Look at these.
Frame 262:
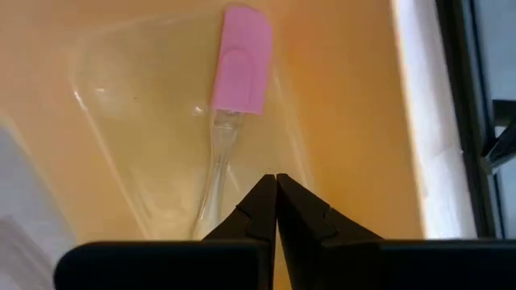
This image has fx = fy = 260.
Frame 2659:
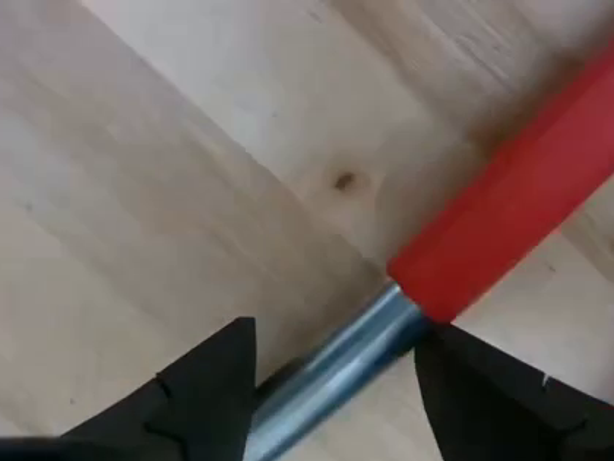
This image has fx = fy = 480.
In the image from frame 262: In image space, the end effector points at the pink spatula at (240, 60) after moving up.
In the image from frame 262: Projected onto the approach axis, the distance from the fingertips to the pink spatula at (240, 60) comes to 66 millimetres.
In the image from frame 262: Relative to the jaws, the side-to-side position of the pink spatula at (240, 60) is 20 millimetres to the left.
